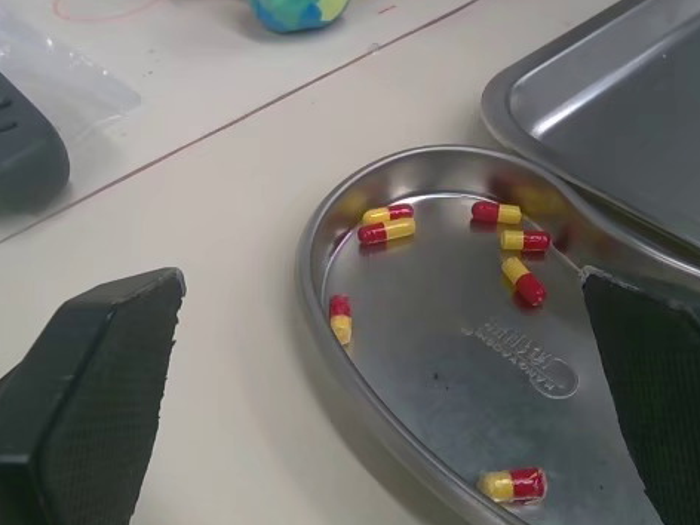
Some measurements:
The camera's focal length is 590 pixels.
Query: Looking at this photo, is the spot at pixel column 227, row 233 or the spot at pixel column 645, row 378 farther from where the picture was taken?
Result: The spot at pixel column 227, row 233
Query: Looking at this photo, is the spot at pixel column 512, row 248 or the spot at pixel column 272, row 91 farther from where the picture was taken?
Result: The spot at pixel column 272, row 91
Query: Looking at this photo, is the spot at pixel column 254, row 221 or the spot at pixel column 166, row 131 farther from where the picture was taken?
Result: The spot at pixel column 166, row 131
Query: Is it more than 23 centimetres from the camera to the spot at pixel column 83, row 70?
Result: Yep
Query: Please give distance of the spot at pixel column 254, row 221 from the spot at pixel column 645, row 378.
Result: 18.0 centimetres
